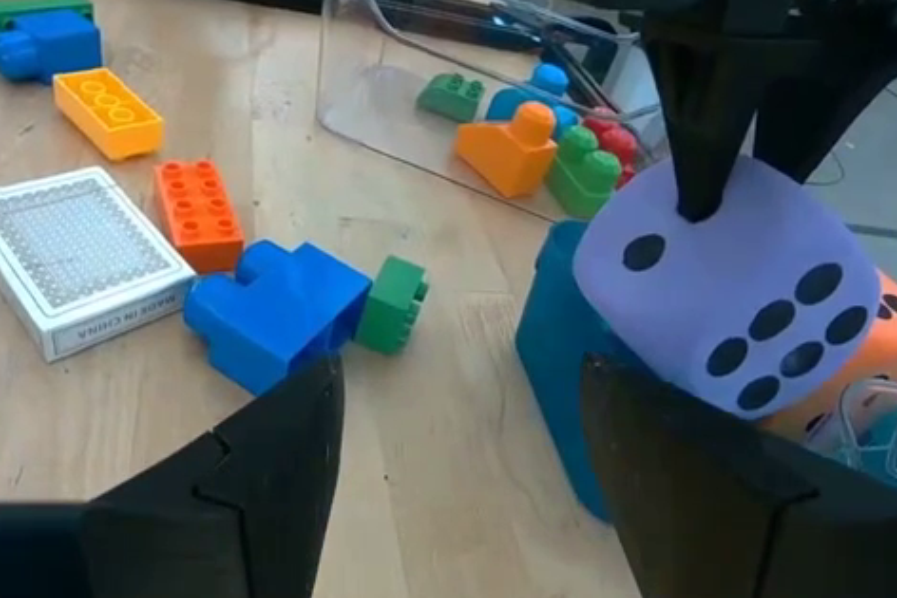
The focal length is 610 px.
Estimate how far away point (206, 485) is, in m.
0.060
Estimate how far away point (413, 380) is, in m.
0.280
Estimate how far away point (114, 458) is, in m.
0.218
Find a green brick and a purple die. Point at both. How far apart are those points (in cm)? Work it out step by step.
Green brick: pixel (400, 287), depth ≈ 27.7 cm
Purple die: pixel (736, 295), depth ≈ 20.8 cm
Gap in the image plane ≈ 11.5 cm
Depth gap = 27.7 - 20.8 = 6.9 cm
Total distance = √(gap in the image plane² + depth gap²) = √(11.5² + 6.9²) = 13.4 cm
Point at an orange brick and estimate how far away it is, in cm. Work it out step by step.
Location: (196, 213)
Edge pixels: (163, 229), (231, 204)
Size in pixels = √((231 - 163)² + (229 - 204)²) = 72 px
Real size ≈ 3.5 cm
Distance from the camera = focal length × real size / size in pixels = 610 × 3.5 / 72 = 29.7 cm
